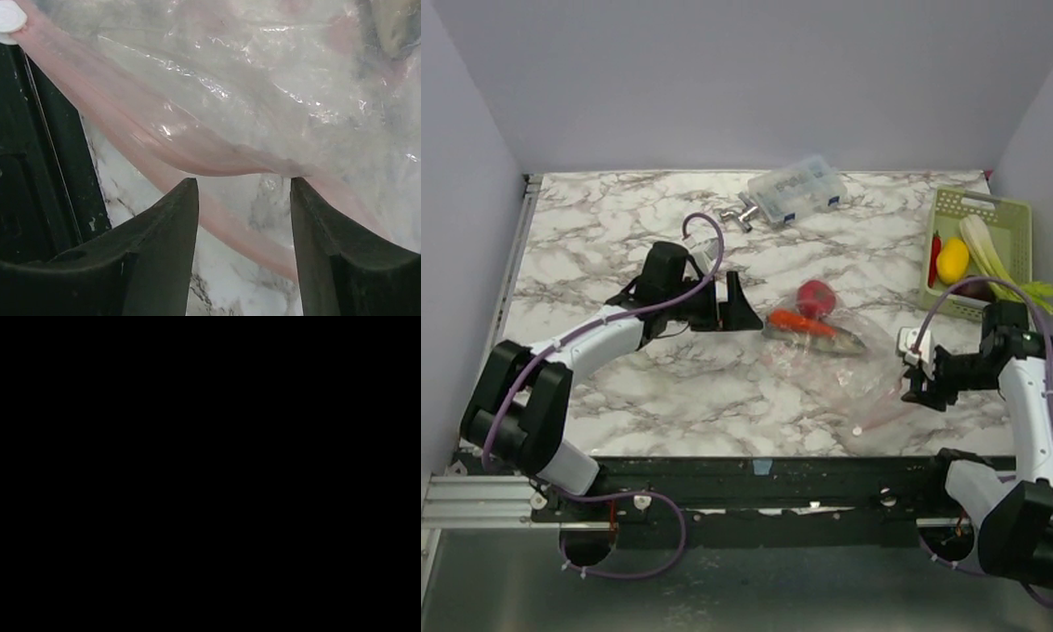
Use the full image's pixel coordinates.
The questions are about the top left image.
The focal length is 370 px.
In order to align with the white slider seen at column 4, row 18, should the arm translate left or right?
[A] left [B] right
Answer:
[A] left
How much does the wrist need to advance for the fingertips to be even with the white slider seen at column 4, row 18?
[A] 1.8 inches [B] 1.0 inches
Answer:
[A] 1.8 inches
